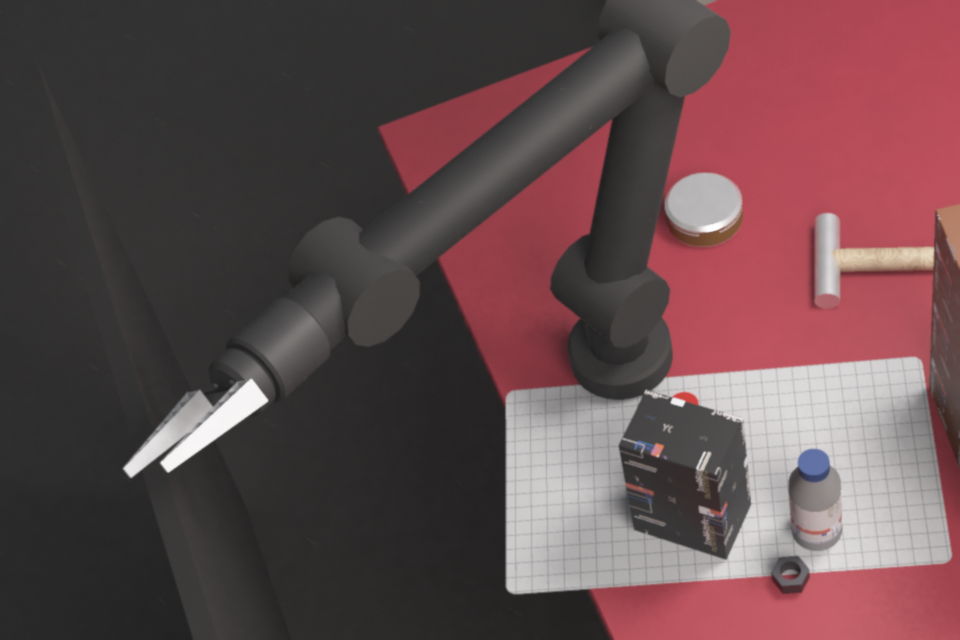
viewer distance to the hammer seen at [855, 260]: 2.16 m.
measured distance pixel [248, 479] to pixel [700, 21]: 1.34 m.
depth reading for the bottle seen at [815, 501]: 1.92 m.
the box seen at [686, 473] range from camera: 1.89 m.
